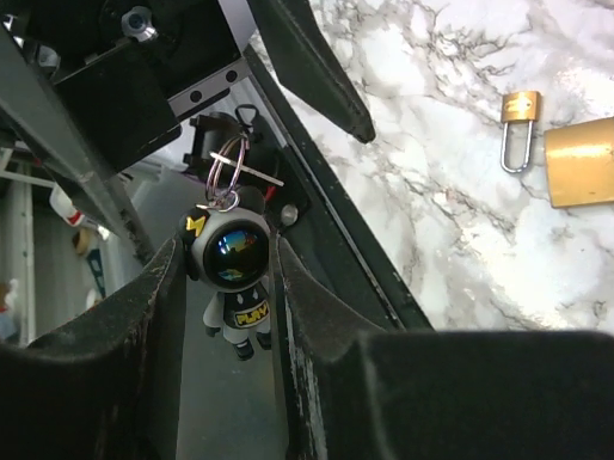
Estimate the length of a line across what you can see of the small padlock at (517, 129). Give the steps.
Actual size ≈ 7.3 cm
Opposite edges: (514, 173), (521, 92)
Size in the image = √((521 - 514)² + (173 - 92)²) = 81 px
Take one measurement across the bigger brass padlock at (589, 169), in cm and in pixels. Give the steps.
Actual size ≈ 6.4 cm
Opposite edges: (585, 124), (593, 203)
Size in the image = √((593 - 585)² + (203 - 124)²) = 79 px
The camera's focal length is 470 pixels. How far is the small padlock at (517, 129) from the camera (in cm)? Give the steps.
Distance from the camera = focal length × actual size / size in the image = 470 × 7.3 / 81 = 42.4 cm
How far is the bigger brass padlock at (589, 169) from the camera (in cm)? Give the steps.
Distance from the camera = focal length × actual size / size in the image = 470 × 6.4 / 79 = 38.1 cm
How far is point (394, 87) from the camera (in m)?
0.543
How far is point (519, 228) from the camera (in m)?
0.403
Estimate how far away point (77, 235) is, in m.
2.907
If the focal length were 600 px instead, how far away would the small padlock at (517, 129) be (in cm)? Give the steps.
Distance from the camera = focal length × actual size / size in the image = 600 × 7.3 / 81 = 54.1 cm
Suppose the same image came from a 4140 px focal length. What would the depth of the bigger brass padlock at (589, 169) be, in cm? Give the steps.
Distance from the camera = focal length × actual size / size in the image = 4140 × 6.4 / 79 = 335.4 cm
